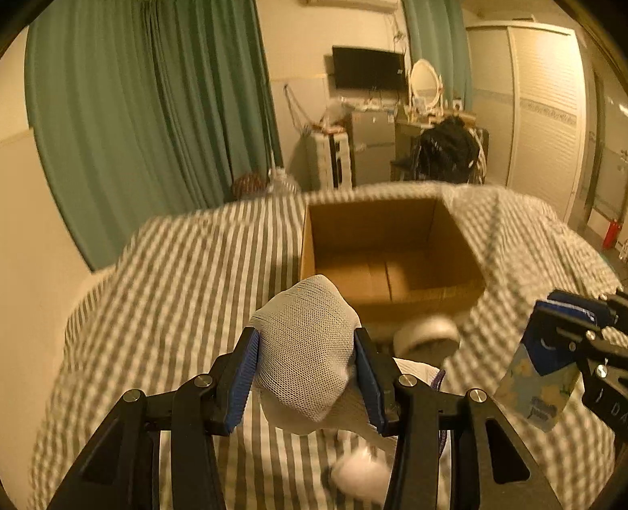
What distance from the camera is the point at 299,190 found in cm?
176.0

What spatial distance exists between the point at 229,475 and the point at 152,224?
39.7 cm

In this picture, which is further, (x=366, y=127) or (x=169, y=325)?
(x=366, y=127)

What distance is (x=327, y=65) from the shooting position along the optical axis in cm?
173.8

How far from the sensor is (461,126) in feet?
3.948

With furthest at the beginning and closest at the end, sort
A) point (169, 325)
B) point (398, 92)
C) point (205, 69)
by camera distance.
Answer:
point (398, 92), point (205, 69), point (169, 325)

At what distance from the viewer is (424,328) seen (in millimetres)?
240

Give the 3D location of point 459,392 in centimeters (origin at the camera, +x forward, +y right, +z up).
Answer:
(22.4, 17.6, -15.9)

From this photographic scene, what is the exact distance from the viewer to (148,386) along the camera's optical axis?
19.7 centimetres

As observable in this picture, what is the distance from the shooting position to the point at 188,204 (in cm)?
197.0

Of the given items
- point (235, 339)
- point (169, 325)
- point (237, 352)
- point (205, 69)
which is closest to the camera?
point (237, 352)

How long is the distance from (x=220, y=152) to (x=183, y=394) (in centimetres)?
233.3

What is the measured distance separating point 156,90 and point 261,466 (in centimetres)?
239.2

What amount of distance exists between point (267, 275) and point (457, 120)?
5.211 feet

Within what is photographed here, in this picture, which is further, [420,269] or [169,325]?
[420,269]

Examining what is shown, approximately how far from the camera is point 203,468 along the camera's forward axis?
0.120 feet

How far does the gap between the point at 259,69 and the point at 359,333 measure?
2348 millimetres

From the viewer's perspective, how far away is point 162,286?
298 millimetres

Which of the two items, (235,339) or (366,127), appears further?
(366,127)

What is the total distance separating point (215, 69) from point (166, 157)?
911mm

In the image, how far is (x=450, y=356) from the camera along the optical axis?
10.73 inches

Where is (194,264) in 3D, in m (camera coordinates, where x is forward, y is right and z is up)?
(0.368, -0.192, -0.013)

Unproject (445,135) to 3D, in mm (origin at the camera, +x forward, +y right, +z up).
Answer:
(1200, 783, 716)
